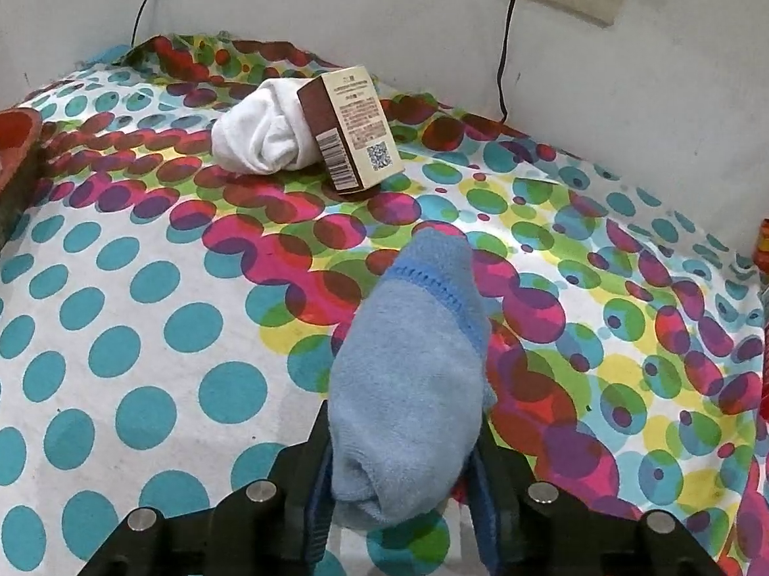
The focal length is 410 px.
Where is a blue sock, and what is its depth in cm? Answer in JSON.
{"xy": [414, 366], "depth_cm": 8.1}
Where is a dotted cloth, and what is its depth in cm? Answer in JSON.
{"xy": [95, 366], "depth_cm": 12.2}
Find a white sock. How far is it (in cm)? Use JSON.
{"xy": [263, 132], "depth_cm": 18.6}
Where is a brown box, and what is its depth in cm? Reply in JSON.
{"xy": [353, 129], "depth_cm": 17.5}
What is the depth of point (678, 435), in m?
0.14
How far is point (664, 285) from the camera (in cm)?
19.8
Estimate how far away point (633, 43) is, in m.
0.19
